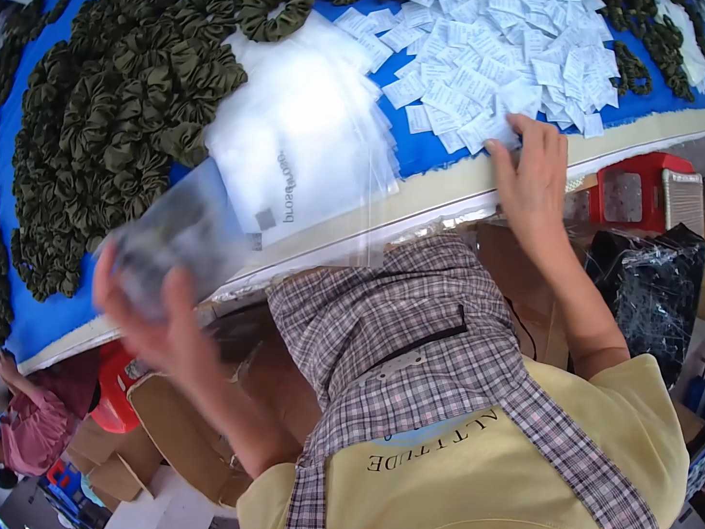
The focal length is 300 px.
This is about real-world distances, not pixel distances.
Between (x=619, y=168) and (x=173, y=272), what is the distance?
1681 mm

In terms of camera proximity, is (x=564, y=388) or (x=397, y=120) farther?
(x=397, y=120)

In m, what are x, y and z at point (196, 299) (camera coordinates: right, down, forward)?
(-0.131, 0.029, 0.223)

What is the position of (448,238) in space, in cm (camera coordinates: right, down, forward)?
(16.5, -4.5, 49.2)

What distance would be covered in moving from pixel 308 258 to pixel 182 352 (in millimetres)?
177

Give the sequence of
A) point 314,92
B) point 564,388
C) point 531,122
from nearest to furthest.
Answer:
1. point 564,388
2. point 531,122
3. point 314,92

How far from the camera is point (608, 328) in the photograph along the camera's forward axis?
0.26 meters

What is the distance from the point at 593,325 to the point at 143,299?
1.547ft

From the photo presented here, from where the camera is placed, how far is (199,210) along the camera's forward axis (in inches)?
8.46

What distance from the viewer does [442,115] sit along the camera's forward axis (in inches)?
11.30

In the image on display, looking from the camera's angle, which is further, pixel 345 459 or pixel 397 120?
pixel 397 120

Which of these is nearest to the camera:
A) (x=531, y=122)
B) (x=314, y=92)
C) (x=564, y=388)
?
(x=564, y=388)

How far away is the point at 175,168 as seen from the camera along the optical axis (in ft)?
1.09

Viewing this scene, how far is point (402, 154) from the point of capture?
30.9cm

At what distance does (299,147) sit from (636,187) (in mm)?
1615

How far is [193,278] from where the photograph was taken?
0.22 metres

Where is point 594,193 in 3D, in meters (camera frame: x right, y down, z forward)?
(0.897, -0.266, 0.806)

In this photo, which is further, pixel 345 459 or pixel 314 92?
pixel 314 92

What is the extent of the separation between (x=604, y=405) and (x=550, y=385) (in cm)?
6.0

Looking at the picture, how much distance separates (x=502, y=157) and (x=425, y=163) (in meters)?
0.09

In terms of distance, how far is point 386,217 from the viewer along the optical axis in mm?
323

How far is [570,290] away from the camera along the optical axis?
26.9 cm

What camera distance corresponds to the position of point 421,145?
306 millimetres
